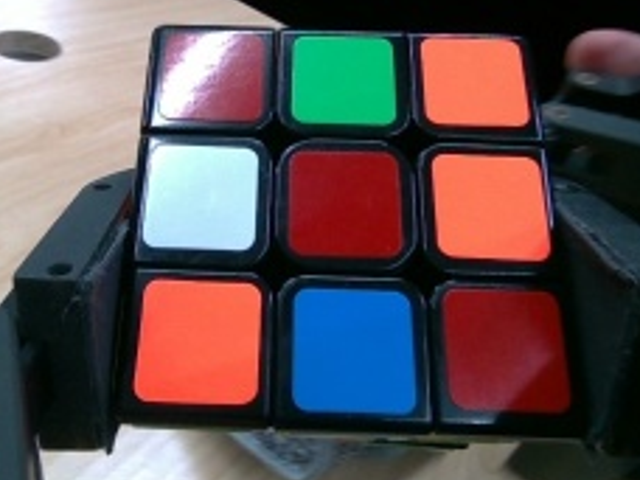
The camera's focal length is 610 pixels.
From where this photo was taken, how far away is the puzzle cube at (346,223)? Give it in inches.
3.4 in
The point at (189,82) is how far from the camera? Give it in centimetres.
9.4 cm
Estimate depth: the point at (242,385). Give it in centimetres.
8.1 cm
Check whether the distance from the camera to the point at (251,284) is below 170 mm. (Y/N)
Y
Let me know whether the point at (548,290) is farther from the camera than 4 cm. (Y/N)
Y
